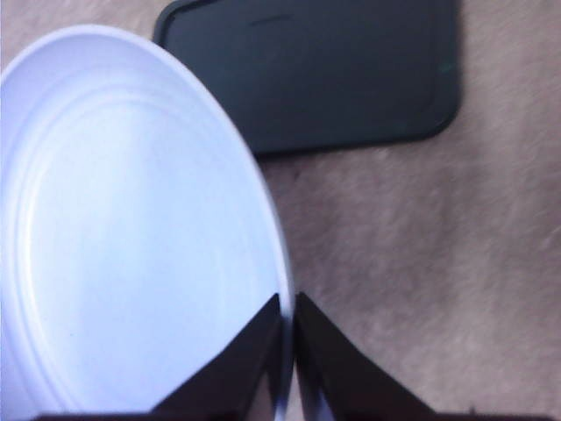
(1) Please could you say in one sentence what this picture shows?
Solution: It shows a close-up of a tilted pale plate at the tips of a dark gripper, with a dark, rounded-corner tray or board on a brownish-grey surface behind it.
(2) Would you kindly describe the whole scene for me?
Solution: A pale, bluish-white plate is tilted up on the left, with its rim close to the dark gripper fingers at the bottom of the view. Behind it, a dark rectangular tray or board with rounded corners lies on a mottled brownish-grey surface. The background is slightly blurry.
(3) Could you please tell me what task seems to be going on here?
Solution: Moving or holding a plate
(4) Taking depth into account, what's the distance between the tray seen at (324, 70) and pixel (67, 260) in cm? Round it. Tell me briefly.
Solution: Roughly 19 cm.
